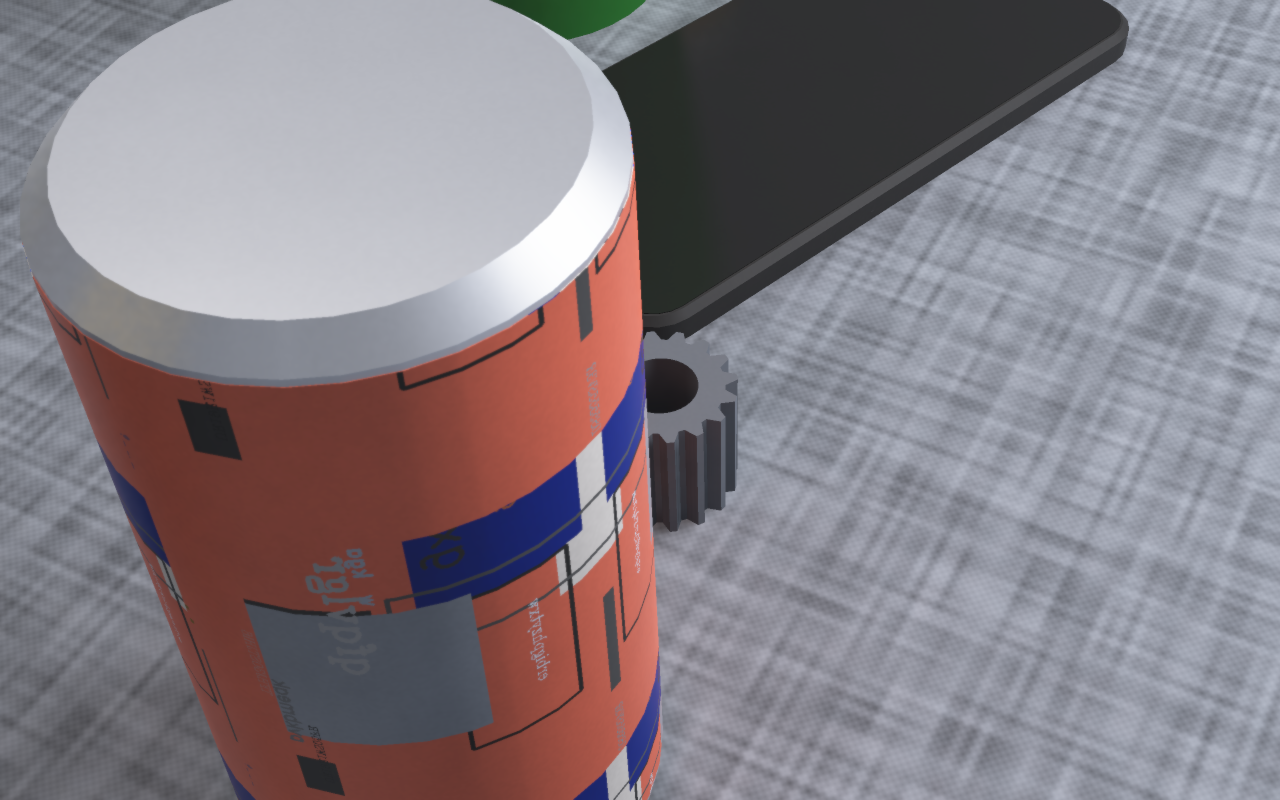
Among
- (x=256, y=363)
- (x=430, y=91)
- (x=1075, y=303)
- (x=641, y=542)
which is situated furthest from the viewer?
(x=1075, y=303)

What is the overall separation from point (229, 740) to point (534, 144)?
96 mm

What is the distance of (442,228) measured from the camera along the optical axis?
6.87 inches

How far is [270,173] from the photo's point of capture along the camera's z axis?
0.595 feet

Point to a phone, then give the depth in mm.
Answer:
[823, 125], 367 mm

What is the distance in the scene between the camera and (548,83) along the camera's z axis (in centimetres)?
19.0

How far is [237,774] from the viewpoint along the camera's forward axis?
0.783ft

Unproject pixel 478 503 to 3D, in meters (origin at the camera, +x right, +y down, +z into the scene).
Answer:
(-0.017, 0.011, 0.186)

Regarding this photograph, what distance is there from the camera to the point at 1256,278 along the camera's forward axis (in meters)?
0.342

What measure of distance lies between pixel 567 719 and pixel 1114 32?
0.233 m

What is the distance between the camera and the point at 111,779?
27.3 cm

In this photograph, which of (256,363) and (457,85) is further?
(457,85)

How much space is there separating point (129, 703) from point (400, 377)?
139 mm

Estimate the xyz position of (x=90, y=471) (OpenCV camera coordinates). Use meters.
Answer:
(-0.100, 0.013, 0.318)

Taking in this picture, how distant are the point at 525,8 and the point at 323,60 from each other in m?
0.208

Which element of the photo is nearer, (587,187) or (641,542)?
(587,187)

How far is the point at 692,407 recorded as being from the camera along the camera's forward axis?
0.957 ft

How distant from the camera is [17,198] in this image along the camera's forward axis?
0.373m
